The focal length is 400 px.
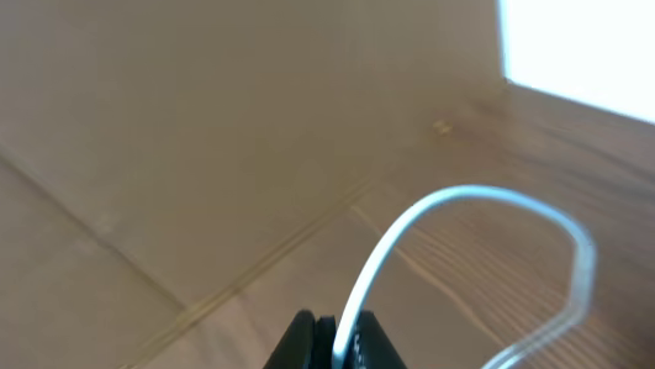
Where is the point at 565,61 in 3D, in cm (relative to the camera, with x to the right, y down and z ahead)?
(32.7, -16.9, 54.1)

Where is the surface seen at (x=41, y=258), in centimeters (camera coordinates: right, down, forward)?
(-29.2, 7.6, 41.1)

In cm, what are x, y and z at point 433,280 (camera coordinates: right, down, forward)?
(12.0, 10.9, 44.8)

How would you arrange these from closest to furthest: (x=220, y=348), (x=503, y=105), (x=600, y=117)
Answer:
(x=220, y=348)
(x=600, y=117)
(x=503, y=105)

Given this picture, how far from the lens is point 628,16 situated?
0.443m

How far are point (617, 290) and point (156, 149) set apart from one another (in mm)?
477

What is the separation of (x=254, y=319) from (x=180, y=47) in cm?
32.5

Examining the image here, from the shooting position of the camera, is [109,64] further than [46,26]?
Yes

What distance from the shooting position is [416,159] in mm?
600

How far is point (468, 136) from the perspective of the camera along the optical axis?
1.951 feet

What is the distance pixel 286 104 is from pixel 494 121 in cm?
32.4

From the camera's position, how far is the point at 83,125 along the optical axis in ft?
1.232

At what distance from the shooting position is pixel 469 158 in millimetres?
563

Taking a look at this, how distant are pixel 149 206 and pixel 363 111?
288 mm

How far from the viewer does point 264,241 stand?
547 millimetres

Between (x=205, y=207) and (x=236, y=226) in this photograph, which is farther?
(x=236, y=226)

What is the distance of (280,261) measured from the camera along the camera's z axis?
0.555 metres

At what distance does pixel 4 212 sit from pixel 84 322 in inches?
6.58

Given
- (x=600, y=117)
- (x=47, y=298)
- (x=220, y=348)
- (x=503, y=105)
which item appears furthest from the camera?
(x=503, y=105)

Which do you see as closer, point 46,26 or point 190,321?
point 46,26

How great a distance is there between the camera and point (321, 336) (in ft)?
0.271

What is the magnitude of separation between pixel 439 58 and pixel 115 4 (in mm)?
405

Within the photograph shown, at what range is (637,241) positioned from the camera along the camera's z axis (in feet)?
1.300
